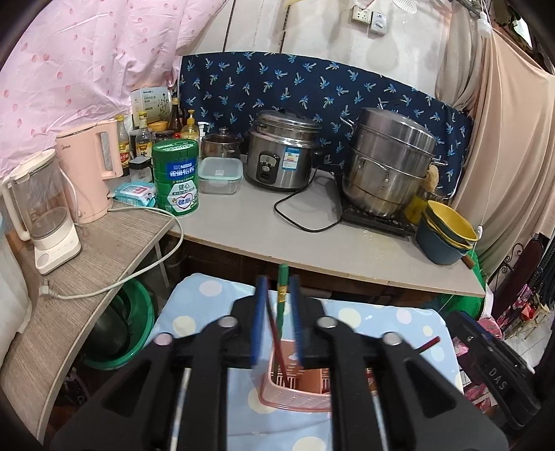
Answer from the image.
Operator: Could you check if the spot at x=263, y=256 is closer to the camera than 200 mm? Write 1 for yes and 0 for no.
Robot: 0
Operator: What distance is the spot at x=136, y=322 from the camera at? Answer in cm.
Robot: About 50.9 cm.
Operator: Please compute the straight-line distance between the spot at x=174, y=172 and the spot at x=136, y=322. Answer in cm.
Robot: About 47.3 cm.
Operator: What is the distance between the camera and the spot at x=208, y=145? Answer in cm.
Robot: About 81.4 cm.
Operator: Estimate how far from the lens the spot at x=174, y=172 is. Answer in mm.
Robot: About 464 mm.
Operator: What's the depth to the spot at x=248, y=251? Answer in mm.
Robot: About 487 mm.
